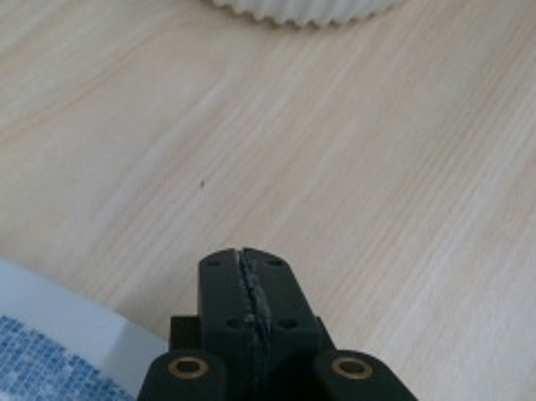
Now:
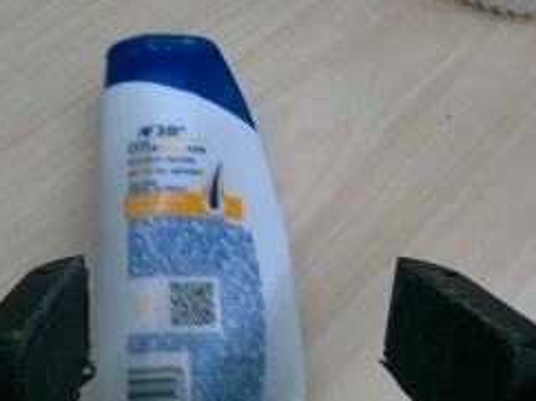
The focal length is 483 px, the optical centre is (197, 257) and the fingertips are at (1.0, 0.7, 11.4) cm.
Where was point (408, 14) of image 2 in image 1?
[156, 37]
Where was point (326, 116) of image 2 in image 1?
[26, 207]
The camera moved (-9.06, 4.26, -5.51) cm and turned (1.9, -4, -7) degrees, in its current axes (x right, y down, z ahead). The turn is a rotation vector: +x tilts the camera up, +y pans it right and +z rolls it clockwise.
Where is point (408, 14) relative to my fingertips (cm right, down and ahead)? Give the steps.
Same point in image 1: (156, 37)
Lens distortion: small
With the camera's turn undone = (156, 37) rotated by (-1.9, 4, 7) degrees = (216, 55)
Parallax in x = 216 − 408 = -192 px
Pixels from centre = 216 − 197 = 19 px
Depth = (focal length × move right − pixels from centre × move ahead) / parallax = (483 × (-9.06) − 19 × (-5.51)) / (-192) = (-4375.98 − (-104.69)) / (-192) = -4271.29 / (-192) = 22.2 cm
Right of the camera ≈ 9.9 cm
Down from the camera ≈ -11.3 cm
Offset = (right, down, depth) − fingertips = (9.9, -11.3, 22.2) − (1.0, 0.7, 11.4) = (8.9, -12.0, 10.8) cm
Is that point where the fingertips would close? no
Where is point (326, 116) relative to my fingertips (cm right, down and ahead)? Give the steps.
Same point in image 1: (26, 207)
Lens distortion: small
With the camera's turn undone = (26, 207) rotated by (-1.9, 4, 7) degrees = (70, 206)
Parallax in x = 70 − 326 = -256 px
Pixels from centre = 70 − 197 = -127 px
Depth = (focal length × move right − pixels from centre × move ahead) / parallax = (483 × (-9.06) − (-127) × (-5.51)) / (-256) = (-4375.98 − 699.77) / (-256) = -5075.75 / (-256) = 19.8 cm
Right of the camera = (x − centre x) × depth / focal length = (326 − 197) × 19.8 / 483 = 5.3 cm
Down from the camera = (y − centre y) × depth / focal length = (116 − 257) × 19.8 / 483 = -5.8 cm
Offset = (right, down, depth) − fingertips = (5.3, -5.8, 19.8) − (1.0, 0.7, 11.4) = (4.3, -6.5, 8.4) cm
Is that point where the fingertips would close? no
